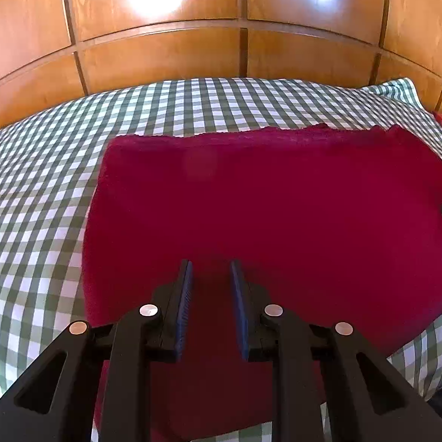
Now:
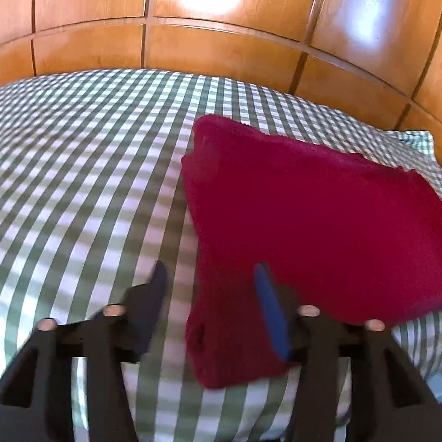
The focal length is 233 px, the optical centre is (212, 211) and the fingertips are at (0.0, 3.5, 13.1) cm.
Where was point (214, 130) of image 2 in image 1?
[120, 154]
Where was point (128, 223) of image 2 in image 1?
[48, 279]
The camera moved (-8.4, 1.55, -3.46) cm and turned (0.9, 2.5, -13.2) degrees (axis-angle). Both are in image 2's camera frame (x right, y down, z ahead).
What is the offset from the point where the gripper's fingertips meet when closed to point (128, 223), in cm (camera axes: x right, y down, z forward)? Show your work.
Match in image 1: (48, 279)
Lens distortion: too large to triangulate
Depth by eye ≈ 18.5 cm
Right of the camera ≈ -7.0 cm
Down from the camera ≈ 1.0 cm
From the fingertips = (right, down, depth) − fingertips = (-7.0, 1.0, 18.5) − (0.0, 3.5, 13.1) = (-7.0, -2.5, 5.4) cm
Is that point where the fingertips would close? no
